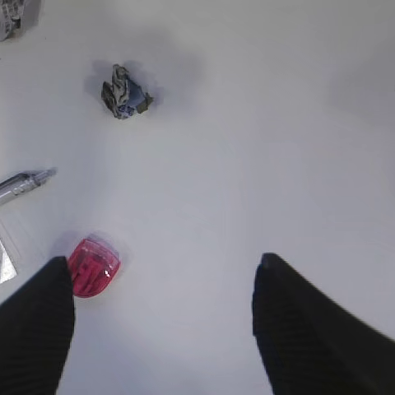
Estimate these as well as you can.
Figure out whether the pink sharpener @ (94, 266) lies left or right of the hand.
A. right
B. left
B.
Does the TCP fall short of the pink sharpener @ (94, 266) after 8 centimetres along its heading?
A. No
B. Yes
B.
